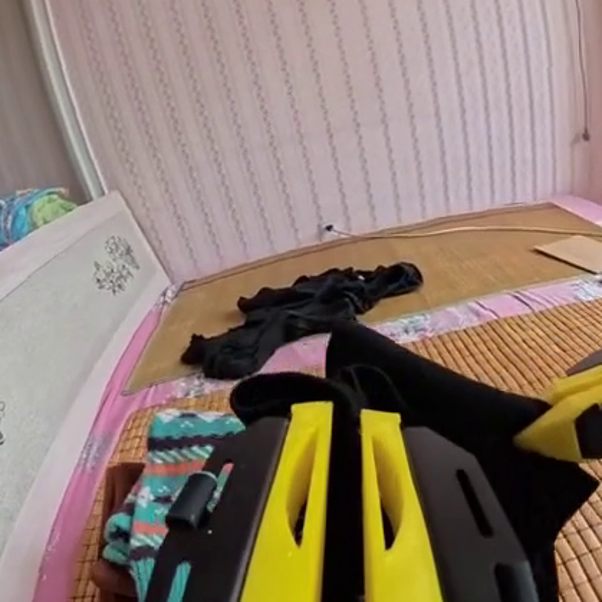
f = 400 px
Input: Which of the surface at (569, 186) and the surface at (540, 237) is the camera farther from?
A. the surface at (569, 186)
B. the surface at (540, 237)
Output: A.
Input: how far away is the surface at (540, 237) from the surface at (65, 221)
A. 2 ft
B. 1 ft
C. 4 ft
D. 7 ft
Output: D.
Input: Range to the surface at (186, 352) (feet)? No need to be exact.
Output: 5 ft.
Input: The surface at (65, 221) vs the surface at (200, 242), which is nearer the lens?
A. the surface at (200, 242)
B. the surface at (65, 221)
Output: B.
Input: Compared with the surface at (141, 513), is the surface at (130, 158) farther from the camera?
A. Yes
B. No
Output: A.
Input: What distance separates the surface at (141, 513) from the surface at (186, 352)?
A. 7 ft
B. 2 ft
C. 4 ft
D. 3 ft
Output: D.
